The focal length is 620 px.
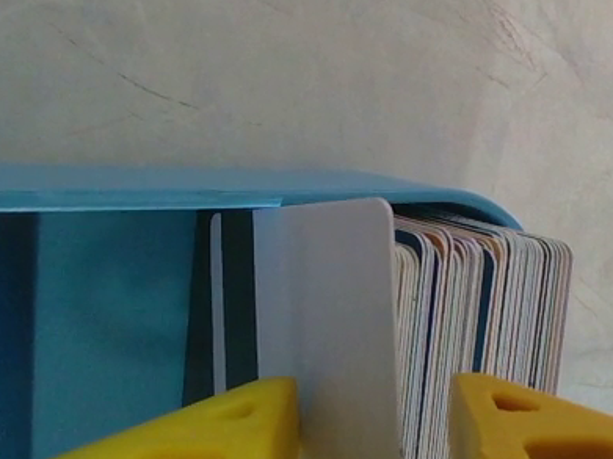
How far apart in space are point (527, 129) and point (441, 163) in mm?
36

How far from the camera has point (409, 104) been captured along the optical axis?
0.160 m

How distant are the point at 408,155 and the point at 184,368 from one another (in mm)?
77

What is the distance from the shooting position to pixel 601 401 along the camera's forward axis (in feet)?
0.759

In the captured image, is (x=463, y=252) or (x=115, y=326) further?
(x=115, y=326)

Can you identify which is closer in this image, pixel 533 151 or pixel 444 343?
pixel 444 343

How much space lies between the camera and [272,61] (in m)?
0.140

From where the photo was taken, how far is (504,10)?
170 mm

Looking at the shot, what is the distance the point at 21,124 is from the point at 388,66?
85 mm

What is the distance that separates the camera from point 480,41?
0.550 ft

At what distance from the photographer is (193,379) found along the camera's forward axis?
0.433ft

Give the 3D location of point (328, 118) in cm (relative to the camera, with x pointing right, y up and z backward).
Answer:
(0.6, 2.7, -14.9)

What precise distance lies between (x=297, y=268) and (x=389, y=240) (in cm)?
2.1

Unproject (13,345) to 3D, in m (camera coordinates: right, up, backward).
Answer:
(-0.053, -0.021, -0.118)

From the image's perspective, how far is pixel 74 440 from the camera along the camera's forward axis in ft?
0.424

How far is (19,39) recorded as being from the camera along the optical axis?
0.116 metres

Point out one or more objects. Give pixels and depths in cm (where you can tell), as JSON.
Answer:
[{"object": "grey-white card", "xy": [333, 301], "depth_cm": 8.9}, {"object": "credit cards", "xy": [489, 301], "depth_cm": 9.8}, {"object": "blue tray", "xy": [182, 180]}, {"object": "teal card", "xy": [25, 331], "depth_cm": 11.9}]

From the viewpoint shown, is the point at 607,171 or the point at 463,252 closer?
the point at 463,252
